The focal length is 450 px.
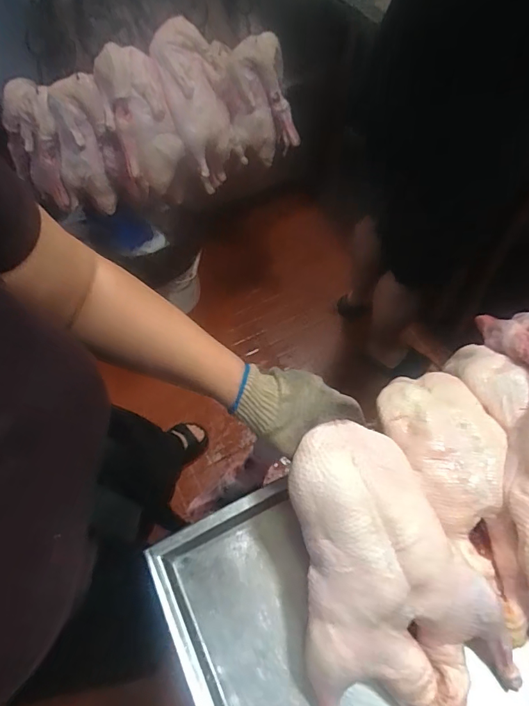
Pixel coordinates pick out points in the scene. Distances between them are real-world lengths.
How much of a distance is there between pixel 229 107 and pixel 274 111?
13.6cm

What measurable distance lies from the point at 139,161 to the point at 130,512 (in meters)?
0.927

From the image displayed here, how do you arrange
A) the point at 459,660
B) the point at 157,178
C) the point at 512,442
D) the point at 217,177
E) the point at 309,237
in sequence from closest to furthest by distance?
1. the point at 459,660
2. the point at 512,442
3. the point at 157,178
4. the point at 217,177
5. the point at 309,237

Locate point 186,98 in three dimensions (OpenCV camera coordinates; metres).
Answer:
(-0.191, -0.617, 1.095)

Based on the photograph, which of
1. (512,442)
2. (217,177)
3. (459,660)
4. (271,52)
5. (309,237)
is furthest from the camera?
(309,237)

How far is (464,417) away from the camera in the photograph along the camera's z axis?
553mm

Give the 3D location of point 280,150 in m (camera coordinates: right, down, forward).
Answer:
(0.052, -0.670, 1.491)

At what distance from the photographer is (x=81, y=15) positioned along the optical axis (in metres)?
1.085

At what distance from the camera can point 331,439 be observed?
0.469 meters

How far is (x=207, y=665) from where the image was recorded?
49.3cm

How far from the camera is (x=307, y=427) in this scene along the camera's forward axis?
47.2cm

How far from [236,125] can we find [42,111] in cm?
52.6

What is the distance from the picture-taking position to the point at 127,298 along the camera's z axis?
443 millimetres

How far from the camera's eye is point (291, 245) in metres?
1.839

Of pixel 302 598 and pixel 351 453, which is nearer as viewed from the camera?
pixel 351 453

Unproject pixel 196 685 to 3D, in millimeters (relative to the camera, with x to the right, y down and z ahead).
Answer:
(-72, 352, 478)

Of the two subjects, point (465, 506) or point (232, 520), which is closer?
point (465, 506)

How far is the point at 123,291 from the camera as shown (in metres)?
0.441

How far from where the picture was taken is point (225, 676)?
19.28 inches

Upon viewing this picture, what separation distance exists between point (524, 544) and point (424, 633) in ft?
0.458

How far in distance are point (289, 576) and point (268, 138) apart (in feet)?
4.101

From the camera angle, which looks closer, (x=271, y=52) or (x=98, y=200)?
(x=98, y=200)

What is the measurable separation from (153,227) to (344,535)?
122.7cm
